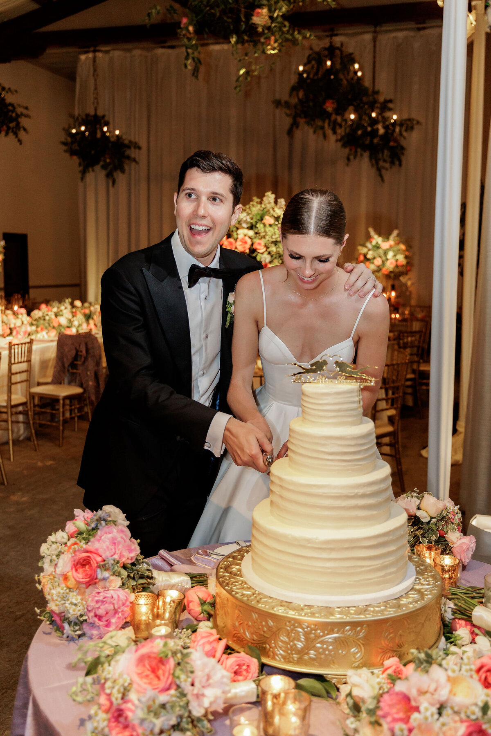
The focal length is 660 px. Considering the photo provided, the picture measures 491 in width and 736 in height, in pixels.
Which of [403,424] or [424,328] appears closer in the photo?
[403,424]

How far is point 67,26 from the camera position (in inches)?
454

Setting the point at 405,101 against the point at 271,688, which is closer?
the point at 271,688

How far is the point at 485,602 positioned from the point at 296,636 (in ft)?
1.65

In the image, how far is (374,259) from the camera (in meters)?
8.29

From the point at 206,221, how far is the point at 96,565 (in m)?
1.15

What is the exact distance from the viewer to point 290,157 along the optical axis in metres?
11.9

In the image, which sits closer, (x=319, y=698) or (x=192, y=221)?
(x=319, y=698)

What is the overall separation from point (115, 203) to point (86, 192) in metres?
0.65

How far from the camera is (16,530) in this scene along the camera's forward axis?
4.48 m

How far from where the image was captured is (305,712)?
1.06m

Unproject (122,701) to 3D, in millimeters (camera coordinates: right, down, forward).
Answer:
(-193, 526, 1039)

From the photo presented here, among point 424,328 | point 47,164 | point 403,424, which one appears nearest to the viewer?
point 403,424

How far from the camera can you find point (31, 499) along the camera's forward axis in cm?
507

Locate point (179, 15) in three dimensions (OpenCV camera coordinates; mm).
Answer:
(-1078, -5719, 10680)

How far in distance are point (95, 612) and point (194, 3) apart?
16.1 ft

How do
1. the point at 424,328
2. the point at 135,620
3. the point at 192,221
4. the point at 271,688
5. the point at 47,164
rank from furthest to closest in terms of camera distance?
the point at 47,164 > the point at 424,328 > the point at 192,221 > the point at 135,620 > the point at 271,688

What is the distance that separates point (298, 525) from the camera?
126 centimetres

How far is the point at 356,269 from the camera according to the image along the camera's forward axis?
2.19 meters

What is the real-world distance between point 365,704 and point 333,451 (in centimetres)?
43

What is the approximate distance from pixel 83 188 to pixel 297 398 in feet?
38.2

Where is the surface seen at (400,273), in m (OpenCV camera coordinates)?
(2.06, -1.26, 8.77)

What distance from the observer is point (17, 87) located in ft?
39.7
